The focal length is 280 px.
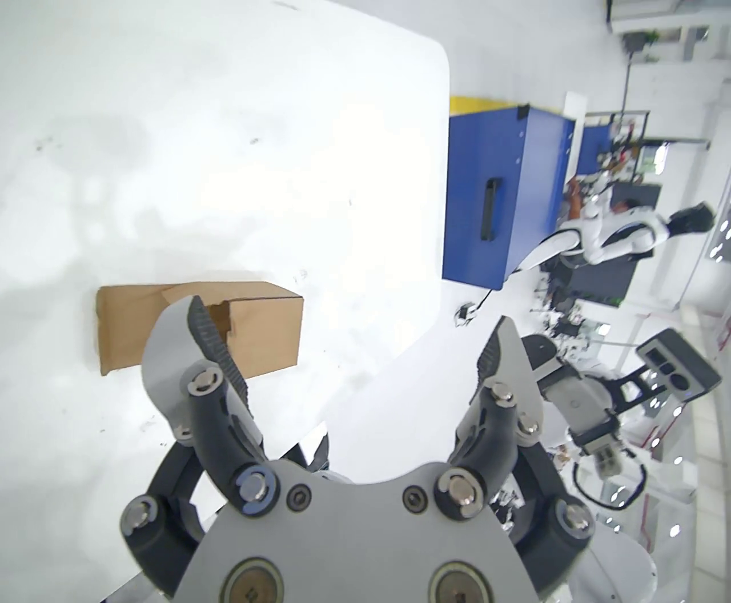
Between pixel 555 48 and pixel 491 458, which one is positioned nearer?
pixel 491 458

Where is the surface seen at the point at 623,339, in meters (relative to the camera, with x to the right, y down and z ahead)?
(5.637, 0.654, 5.430)

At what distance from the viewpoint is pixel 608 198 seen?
5.788 ft

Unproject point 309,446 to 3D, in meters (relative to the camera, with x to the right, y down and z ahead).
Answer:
(-0.174, 0.518, 1.016)

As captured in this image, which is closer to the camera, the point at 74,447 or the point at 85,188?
the point at 85,188

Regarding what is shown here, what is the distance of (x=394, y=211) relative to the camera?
0.492 metres

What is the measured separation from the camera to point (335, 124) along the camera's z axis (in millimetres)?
354

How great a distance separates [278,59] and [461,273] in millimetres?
594

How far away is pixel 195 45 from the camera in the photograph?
0.225m

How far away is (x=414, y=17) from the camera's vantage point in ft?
4.504

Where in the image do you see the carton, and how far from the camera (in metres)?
(267,336), 0.273 metres

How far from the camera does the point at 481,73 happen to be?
1.955 metres

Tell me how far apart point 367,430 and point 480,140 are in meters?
2.151

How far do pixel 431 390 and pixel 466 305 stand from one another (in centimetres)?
100.2

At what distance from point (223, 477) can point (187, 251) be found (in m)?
0.267

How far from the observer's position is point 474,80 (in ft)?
6.332

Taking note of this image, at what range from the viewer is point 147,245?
0.245m

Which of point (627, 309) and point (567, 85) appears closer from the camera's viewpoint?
point (567, 85)
